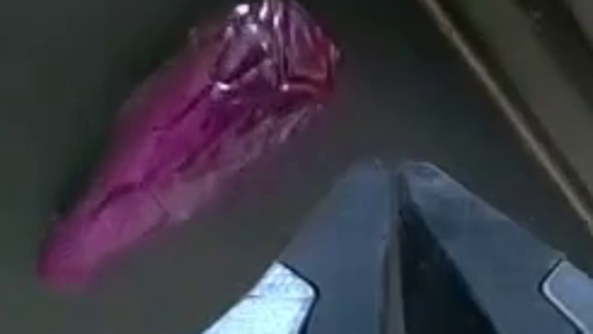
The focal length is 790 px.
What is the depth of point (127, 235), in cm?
13.0
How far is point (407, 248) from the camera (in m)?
0.095
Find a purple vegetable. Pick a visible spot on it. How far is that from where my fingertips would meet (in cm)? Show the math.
Where the fingertips would meet: at (410, 209), depth: about 10.9 cm
Purple vegetable: at (197, 134), depth: about 12.6 cm
Ahead = object depth - fingertip depth = 12.6 - 10.9 = 1.7 cm
Right of the fingertips: about -3.2 cm
Down from the fingertips: about -0.9 cm
Straight-line distance = sqrt(ahead^2 + right^2 + down^2) = sqrt(1.7^2 + (-3.2)^2 + (-0.9)^2) = 3.7 cm
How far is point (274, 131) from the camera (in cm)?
13.0
